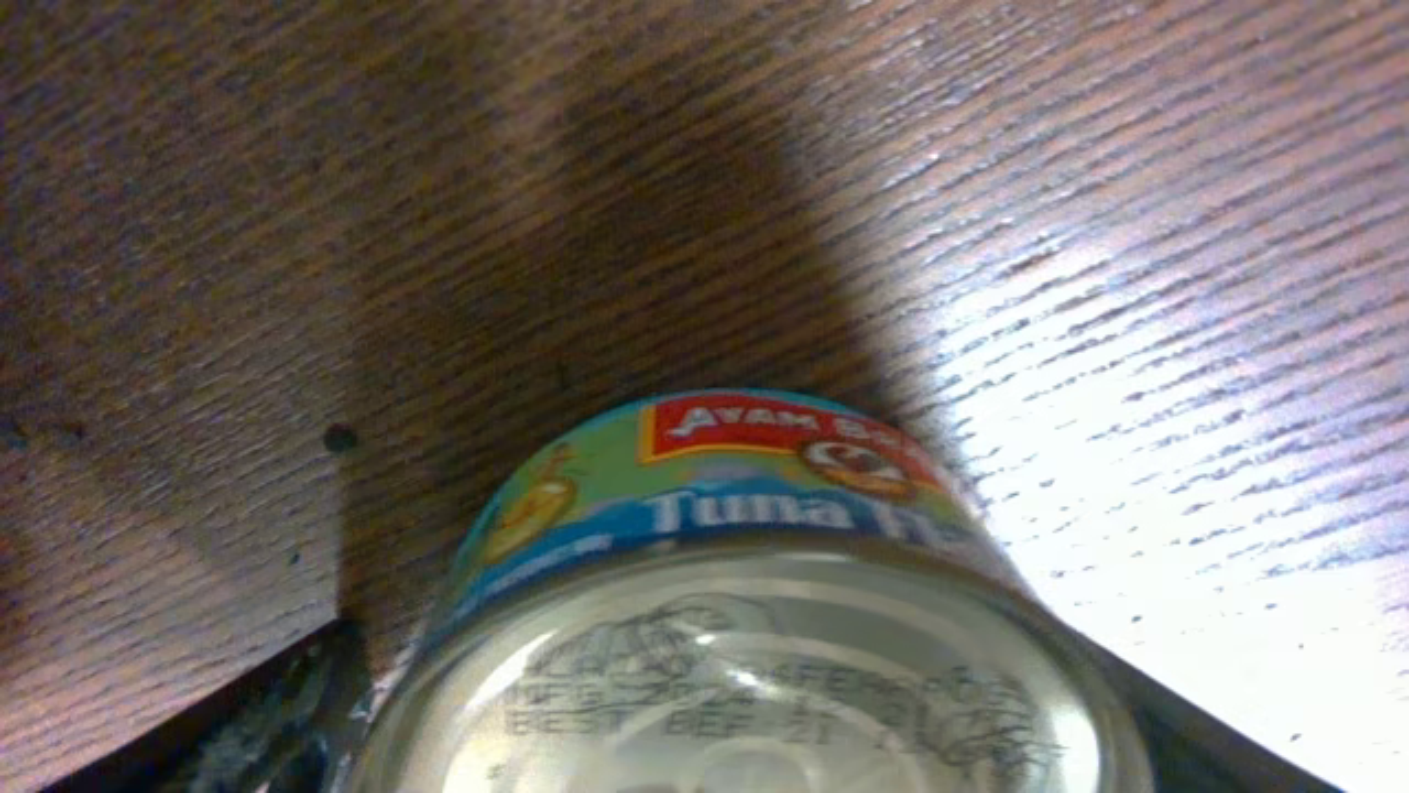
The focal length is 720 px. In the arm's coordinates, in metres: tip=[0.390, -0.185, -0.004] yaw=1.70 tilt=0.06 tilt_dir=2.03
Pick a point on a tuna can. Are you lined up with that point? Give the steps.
Tuna can: pixel (740, 617)
Spot straight below the gripper: (695, 632)
Offset right in the picture ≈ 0.002 m
Offset up in the picture ≈ 0.031 m
Picture right, in the arm's axes = (cos(yaw), sin(yaw)) = (cos(1.70), sin(1.70)) = (-0.129, 0.992)
Picture up, in the arm's axes = (-sin(yaw), cos(yaw)) = (-0.992, -0.129)
Move = offset right · picture right + offset up · picture up = 0.002 · (-0.129, 0.992) + 0.031 · (-0.992, -0.129) = (-0.031, -0.002) m
New position = tip + move = (0.390, -0.185) + (-0.031, -0.002) = (0.359, -0.187) m
Length of the move = √((-0.031)² + (-0.002)²) = 0.031 m
Lined up (within 0.02 m)? 0.031 ≥ 0.02, so no
